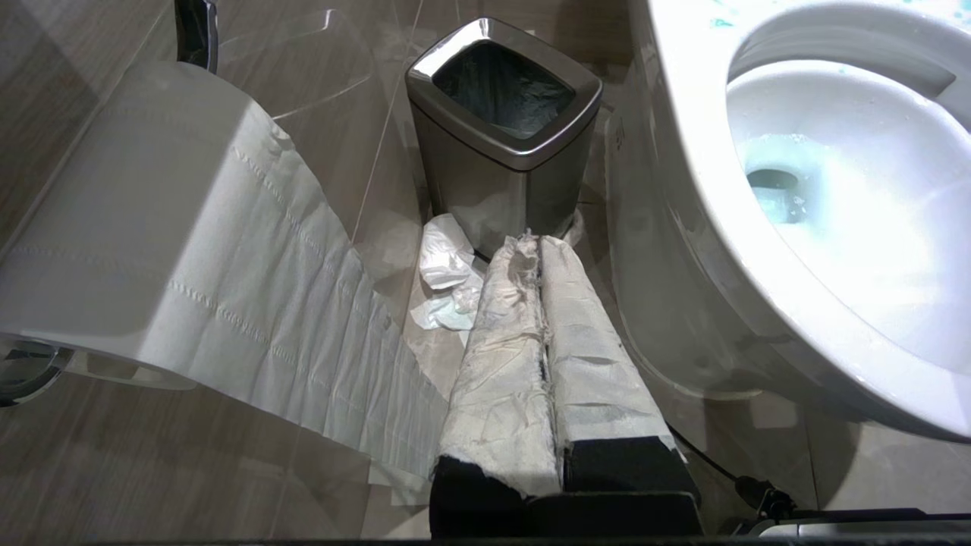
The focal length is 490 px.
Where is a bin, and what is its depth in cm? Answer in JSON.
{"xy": [504, 97], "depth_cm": 72.2}
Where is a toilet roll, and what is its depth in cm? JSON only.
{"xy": [183, 271], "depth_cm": 15.2}
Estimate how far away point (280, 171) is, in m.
0.202
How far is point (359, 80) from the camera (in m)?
0.524
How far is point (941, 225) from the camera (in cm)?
48.7
